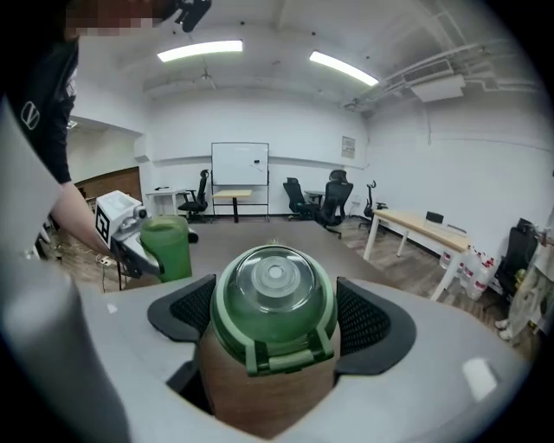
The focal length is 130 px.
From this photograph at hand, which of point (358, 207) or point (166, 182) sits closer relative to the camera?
point (166, 182)

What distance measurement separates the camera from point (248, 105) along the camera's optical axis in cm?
236.9

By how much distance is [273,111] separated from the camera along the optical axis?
8.223ft

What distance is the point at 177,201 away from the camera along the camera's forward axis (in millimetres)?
2712

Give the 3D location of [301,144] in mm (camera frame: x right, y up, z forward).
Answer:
(617, 1742, 2864)

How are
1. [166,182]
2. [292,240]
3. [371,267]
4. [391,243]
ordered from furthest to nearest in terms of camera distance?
[166,182] → [391,243] → [292,240] → [371,267]

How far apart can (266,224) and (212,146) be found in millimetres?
2600

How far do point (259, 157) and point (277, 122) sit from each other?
3.153ft

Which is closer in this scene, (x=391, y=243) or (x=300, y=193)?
(x=391, y=243)

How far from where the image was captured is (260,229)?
71.1 cm

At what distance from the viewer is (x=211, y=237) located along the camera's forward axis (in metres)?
0.589

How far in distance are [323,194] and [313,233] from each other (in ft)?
7.605

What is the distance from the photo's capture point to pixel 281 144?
280.0cm

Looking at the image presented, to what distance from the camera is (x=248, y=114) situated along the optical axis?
2.447 metres

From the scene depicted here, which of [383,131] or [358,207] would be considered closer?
[383,131]

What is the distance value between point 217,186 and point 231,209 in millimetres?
664

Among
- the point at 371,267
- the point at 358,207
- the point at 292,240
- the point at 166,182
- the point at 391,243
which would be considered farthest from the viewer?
the point at 358,207

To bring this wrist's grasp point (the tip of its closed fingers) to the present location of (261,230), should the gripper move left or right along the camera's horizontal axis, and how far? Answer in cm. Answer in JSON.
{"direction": "left", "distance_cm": 6.9}

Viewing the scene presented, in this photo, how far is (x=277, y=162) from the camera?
9.629 feet

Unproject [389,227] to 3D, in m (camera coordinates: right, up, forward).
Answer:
(2.819, -0.284, 2.647)

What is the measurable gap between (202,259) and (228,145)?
107.99 inches

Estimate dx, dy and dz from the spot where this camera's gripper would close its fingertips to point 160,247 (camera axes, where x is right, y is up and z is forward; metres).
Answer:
(-0.180, 0.004, 0.062)

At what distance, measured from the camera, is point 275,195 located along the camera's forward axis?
3177mm

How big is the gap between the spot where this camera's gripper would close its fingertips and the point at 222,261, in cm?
37.9

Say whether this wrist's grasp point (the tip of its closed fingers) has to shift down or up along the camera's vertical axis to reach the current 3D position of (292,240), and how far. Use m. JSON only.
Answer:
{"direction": "down", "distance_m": 0.060}

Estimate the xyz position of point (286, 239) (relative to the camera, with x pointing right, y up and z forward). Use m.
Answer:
(0.048, -0.107, 0.608)

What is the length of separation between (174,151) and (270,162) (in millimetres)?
2293
